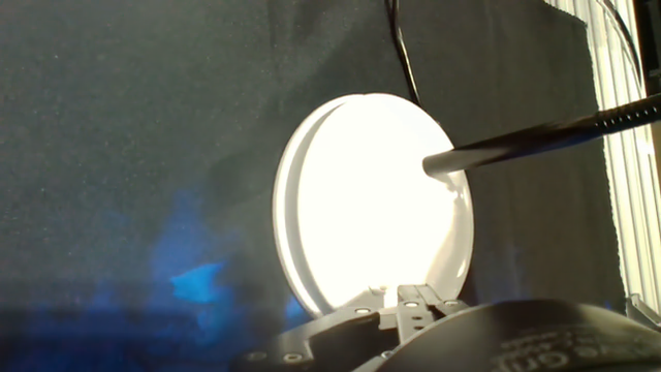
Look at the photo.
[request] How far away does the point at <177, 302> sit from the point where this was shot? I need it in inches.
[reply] 8.0
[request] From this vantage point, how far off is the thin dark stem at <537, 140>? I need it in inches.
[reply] 8.7
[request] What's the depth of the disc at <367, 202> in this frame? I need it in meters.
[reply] 0.249
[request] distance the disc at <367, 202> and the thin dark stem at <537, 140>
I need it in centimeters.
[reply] 8.8
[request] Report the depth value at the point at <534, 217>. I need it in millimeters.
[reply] 408
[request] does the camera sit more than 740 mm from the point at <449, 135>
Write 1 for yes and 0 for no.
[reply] 0
